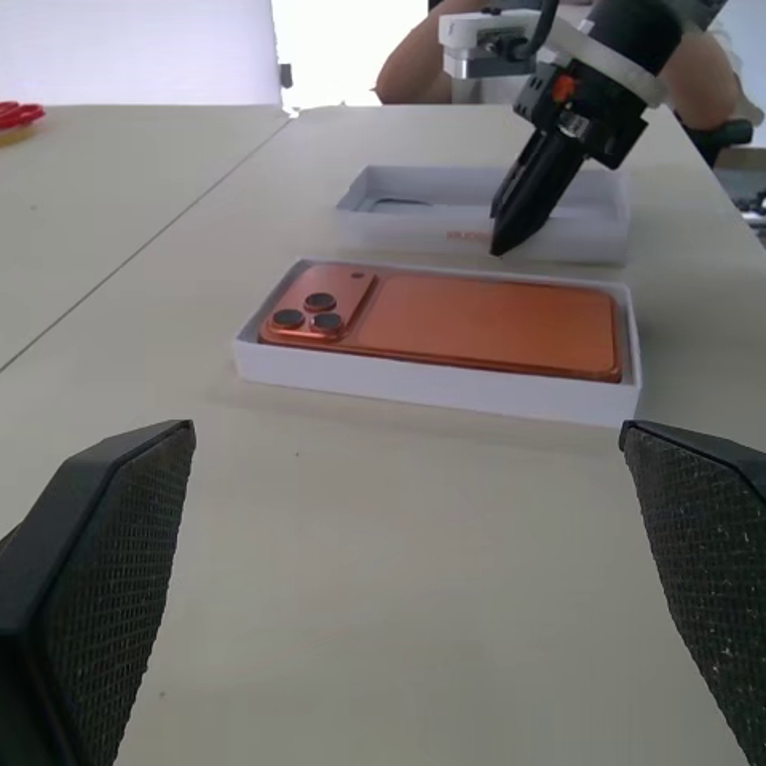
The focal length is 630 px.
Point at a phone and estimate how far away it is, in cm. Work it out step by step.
Position in the image: (557, 331)
Edge pixels: (276, 301), (617, 337)
Span in pixels = √((617 − 276)² + (337 − 301)²) = 343 px
Physical span ≈ 15.7 cm
Distance = focal length × physical span ÷ span in pixels = 630 × 15.7 ÷ 343 = 28.8 cm
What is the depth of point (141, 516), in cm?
8.0
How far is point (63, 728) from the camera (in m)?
0.060
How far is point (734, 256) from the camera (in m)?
0.363
